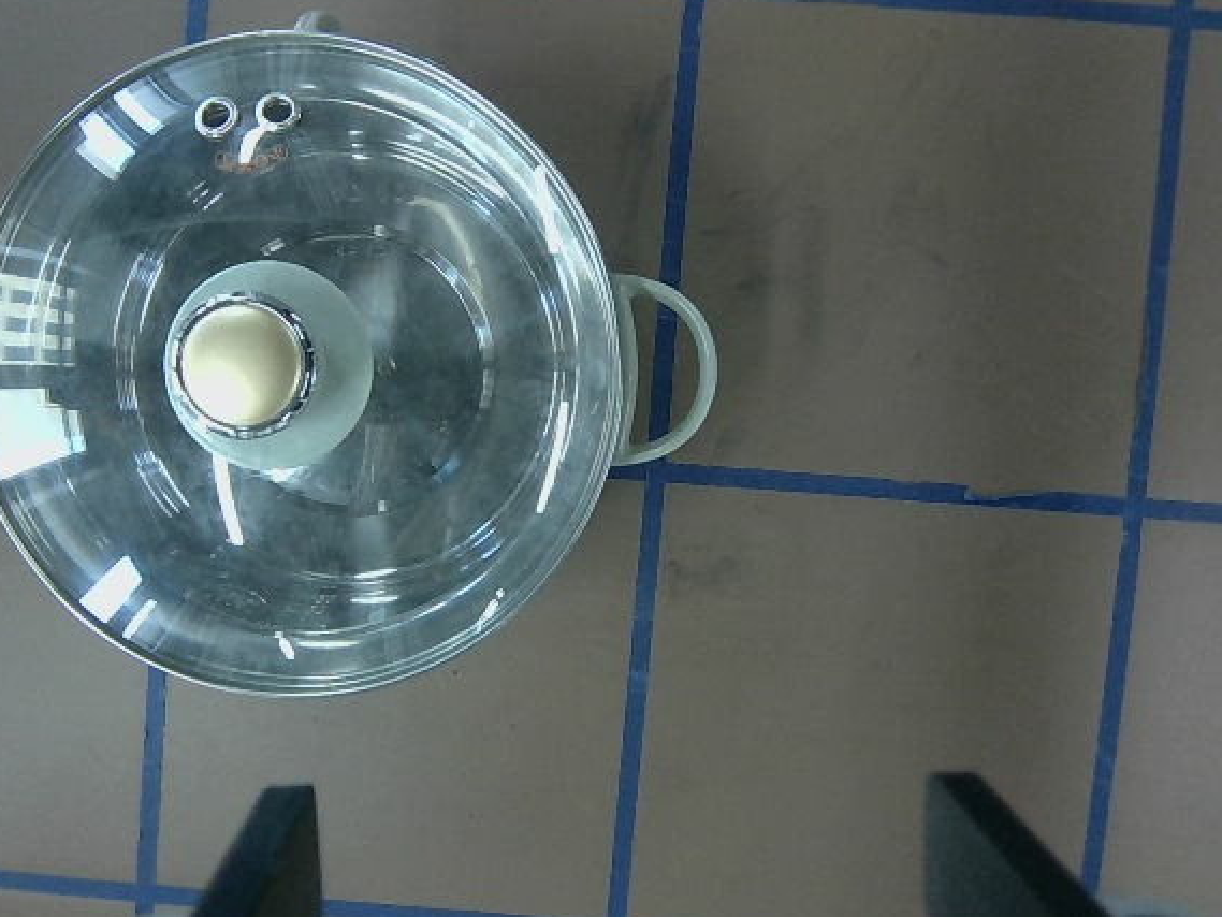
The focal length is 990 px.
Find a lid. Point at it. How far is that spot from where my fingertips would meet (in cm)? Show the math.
Where the fingertips would meet: at (614, 798), depth: about 16.0 cm
Lid: at (293, 368), depth: about 30.2 cm
Forward = object depth - fingertip depth = 30.2 - 16.0 = 14.2 cm
Right of the fingertips: about -8.8 cm
Down from the fingertips: about -7.7 cm
Total distance = sqrt(forward^2 + right^2 + down^2) = sqrt(14.2^2 + (-8.8)^2 + (-7.7)^2) = 18.4 cm
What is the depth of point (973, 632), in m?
0.493
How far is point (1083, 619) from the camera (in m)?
0.491
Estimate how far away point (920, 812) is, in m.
0.499
